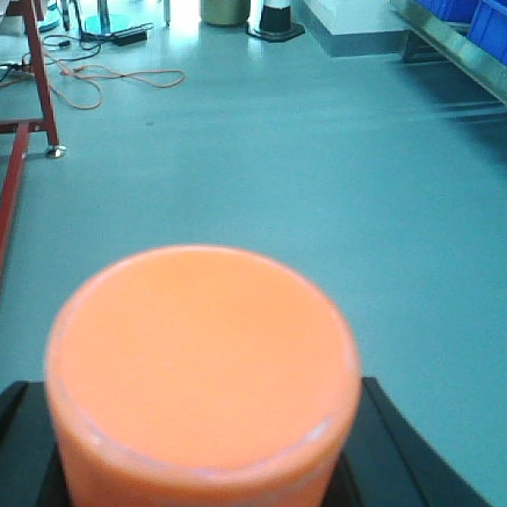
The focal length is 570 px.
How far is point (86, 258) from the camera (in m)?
1.708
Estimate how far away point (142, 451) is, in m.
0.077
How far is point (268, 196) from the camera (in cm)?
192.1
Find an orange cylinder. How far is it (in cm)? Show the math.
Location: (205, 372)
Edge pixels: (49, 401), (357, 401)
Apparent span = 357 − 49 = 308 px
True span ≈ 4.4 cm
Depth = focal length × true span ÷ apparent span = 570 × 4.4 ÷ 308 = 8.1 cm
